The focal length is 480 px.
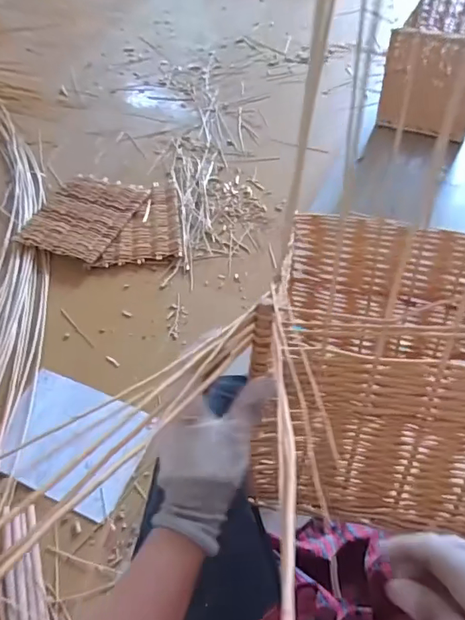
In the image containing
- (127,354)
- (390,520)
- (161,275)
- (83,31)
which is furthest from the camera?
(83,31)

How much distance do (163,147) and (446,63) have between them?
825 millimetres

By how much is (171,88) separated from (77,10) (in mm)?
634

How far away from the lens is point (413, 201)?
4.450 ft

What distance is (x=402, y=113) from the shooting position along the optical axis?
4.450ft

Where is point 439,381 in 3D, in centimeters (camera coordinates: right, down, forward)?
(18.9, 6.5, 44.1)

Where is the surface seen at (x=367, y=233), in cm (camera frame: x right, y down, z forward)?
(18.4, -10.4, 65.7)

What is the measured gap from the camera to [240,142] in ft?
4.865

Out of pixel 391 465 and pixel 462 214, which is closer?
pixel 391 465

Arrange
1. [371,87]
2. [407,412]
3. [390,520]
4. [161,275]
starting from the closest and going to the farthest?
[407,412] → [390,520] → [161,275] → [371,87]

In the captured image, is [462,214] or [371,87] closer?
[462,214]

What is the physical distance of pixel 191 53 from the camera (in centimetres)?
180.8

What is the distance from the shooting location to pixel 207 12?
1.977 meters

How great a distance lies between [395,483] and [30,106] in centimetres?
166.3

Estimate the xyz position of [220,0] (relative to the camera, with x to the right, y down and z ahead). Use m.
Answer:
(-0.052, -1.307, 2.039)

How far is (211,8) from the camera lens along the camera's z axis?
6.579ft

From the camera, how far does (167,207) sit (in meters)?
1.321

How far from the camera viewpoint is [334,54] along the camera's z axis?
170.3 cm

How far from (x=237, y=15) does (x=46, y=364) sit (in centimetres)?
161.8

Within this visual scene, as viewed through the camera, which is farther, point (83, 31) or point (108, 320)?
point (83, 31)

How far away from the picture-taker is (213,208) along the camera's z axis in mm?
1322

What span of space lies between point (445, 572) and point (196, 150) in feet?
4.385

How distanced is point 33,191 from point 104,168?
8.37 inches
